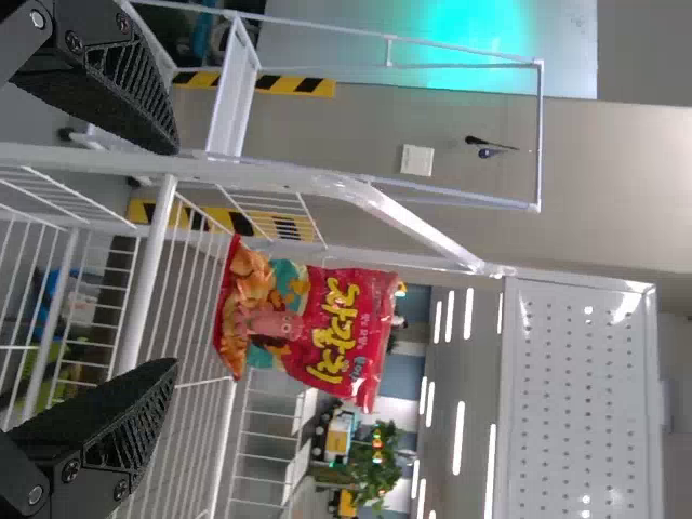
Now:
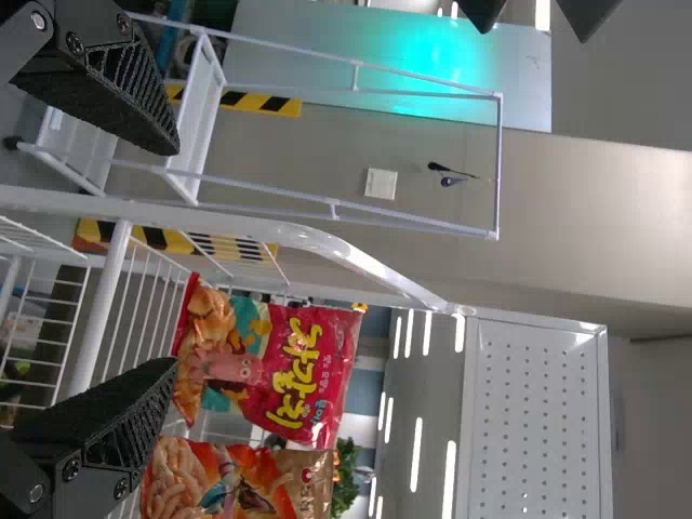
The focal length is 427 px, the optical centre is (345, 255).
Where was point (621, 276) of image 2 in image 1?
[675, 247]
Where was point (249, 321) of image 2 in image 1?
[288, 281]
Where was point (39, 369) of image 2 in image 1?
[99, 330]
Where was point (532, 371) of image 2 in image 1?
[575, 333]
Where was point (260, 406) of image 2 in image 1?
[301, 361]
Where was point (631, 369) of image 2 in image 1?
[688, 348]
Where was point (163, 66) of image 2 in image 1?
[199, 54]
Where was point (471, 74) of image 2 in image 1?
[510, 40]
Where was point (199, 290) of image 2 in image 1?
[241, 251]
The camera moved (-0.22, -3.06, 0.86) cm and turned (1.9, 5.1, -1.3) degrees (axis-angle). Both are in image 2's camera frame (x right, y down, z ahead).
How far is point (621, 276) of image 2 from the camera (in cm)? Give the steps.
Same point in image 1: (675, 247)
Lens distortion: small
Without the rotation = (675, 247) rotated by (-1.9, -5.1, 1.3) degrees = (618, 268)
Disparity in y = 268 - 276 = -8 px, too small to triangulate
Depth by eye: about 158.5 cm
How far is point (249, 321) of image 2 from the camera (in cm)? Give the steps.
Same point in image 1: (288, 281)
Lens distortion: small
Without the rotation = (288, 281) rotated by (-1.9, -5.1, 1.3) degrees = (248, 294)
Disparity in y = 294 - 321 = -27 px
Pixels from centre = 294 - 255 = 39 px
Depth = (focal length * move down - pixels from centre * move ahead) / disparity = (427 * (-3.06) - 39 * 0.86) / (-27) = (-1306.62 - 33.54) / (-27) = -1340.16 / (-27) = 49.6 cm
